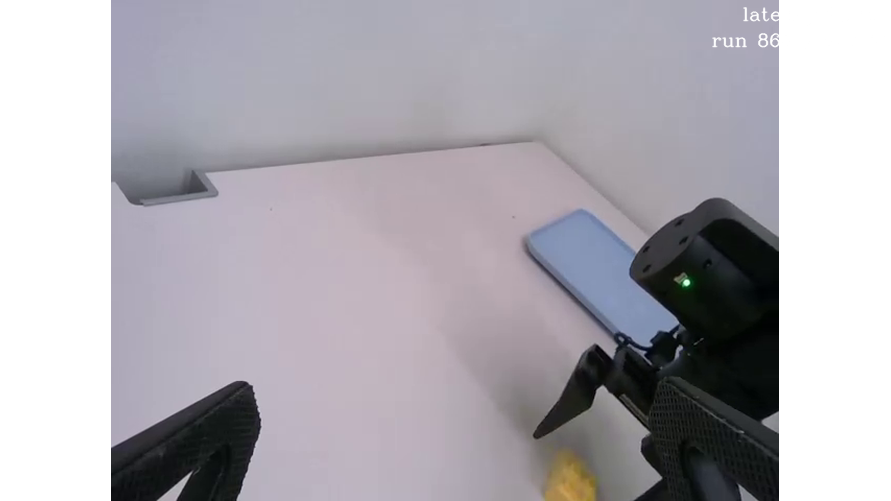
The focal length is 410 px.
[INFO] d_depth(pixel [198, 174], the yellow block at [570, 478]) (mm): 54
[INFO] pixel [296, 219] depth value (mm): 391
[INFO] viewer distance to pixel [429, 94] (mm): 566
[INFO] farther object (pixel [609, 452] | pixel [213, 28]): pixel [609, 452]
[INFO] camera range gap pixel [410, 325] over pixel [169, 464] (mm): 303
